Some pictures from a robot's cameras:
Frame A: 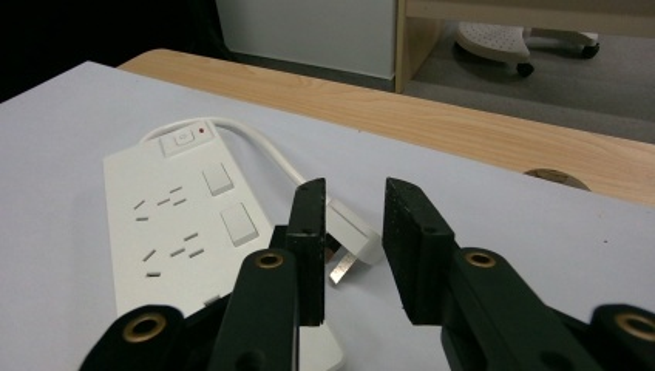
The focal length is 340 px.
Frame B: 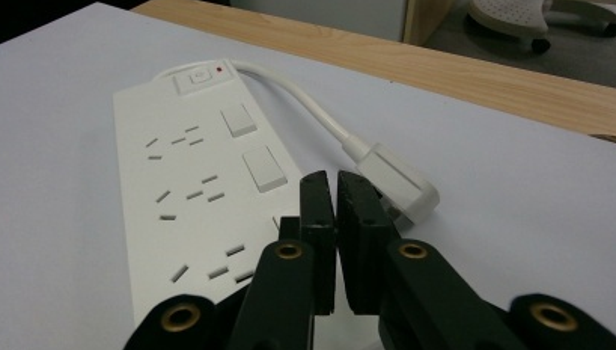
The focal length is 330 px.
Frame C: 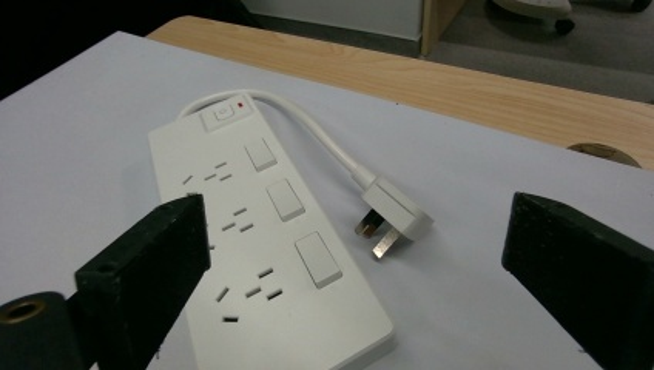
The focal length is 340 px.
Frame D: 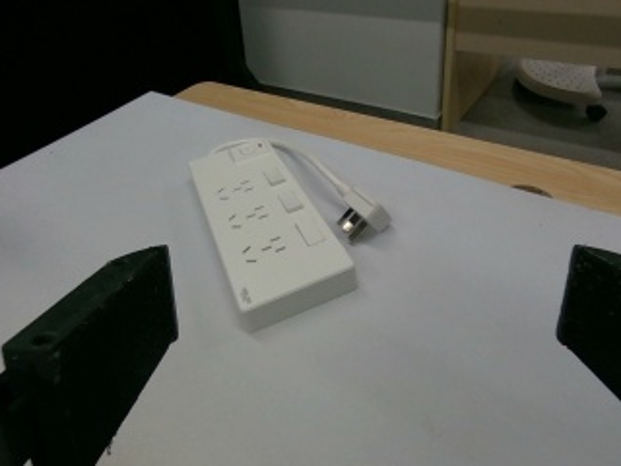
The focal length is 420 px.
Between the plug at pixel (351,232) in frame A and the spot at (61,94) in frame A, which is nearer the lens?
The plug at pixel (351,232) in frame A.
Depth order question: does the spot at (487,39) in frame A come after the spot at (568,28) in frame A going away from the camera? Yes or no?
Yes.
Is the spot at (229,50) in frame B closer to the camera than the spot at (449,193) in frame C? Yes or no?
No.
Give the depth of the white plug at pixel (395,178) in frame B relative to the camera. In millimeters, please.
141 mm.
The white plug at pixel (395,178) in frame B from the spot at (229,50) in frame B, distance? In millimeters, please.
227 mm.
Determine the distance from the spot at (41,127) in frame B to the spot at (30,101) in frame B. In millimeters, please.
47 mm.
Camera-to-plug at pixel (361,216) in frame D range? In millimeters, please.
334 mm.
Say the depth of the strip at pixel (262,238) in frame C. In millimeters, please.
182 mm.
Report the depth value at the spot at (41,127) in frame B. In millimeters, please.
247 mm.
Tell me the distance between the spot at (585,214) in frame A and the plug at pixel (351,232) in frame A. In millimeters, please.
148 mm.
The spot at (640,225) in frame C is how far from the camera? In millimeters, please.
183 mm.
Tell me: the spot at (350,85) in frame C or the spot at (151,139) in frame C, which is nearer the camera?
The spot at (151,139) in frame C.
